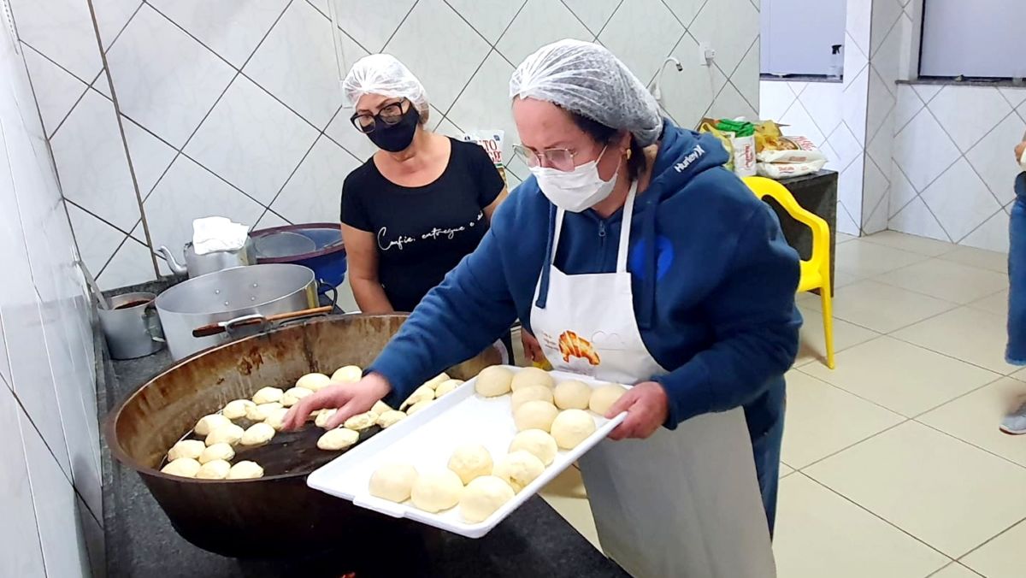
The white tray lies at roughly 145 centimeters from the camera.
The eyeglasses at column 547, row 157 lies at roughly 153 centimeters from the camera.
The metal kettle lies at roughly 243 centimeters from the camera.
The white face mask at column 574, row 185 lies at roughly 153 centimeters from the camera.
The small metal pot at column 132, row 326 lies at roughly 234 centimeters from the camera.
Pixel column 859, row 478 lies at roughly 281 centimeters from the camera.
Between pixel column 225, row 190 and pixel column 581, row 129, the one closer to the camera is pixel column 581, row 129.
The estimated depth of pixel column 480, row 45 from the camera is 332 centimeters.
